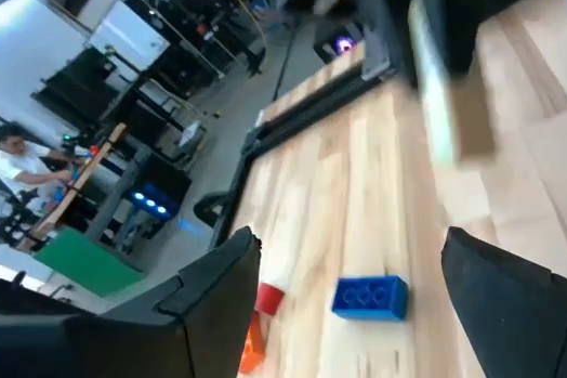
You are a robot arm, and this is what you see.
<question>If a tape measure were stretched from the blue brick located at (370,298) to the orange block located at (254,351), which way would it unroll in the image, right or left? Return JSON.</question>
<answer>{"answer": "left"}</answer>
<question>A gripper sweeps horizontally across the image from the right edge to the left edge. Which does it pass first, the orange block located at (254,351) or the blue brick located at (370,298)? Return JSON.</question>
<answer>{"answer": "the blue brick"}</answer>
